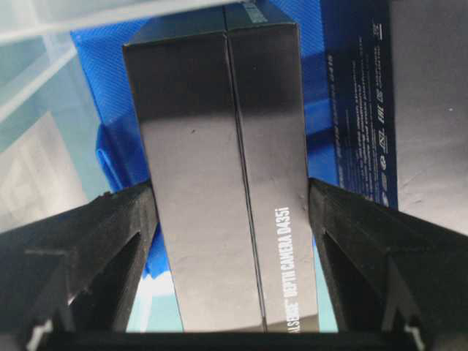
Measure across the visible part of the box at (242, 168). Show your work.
Actual size ≈ 4.8 cm
Edge pixels: (152, 175), (305, 164)
Size in the image = √((305 − 152)² + (175 − 164)²) = 153 px
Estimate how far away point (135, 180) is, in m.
0.230
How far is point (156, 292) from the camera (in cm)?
26.6
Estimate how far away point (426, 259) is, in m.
0.089
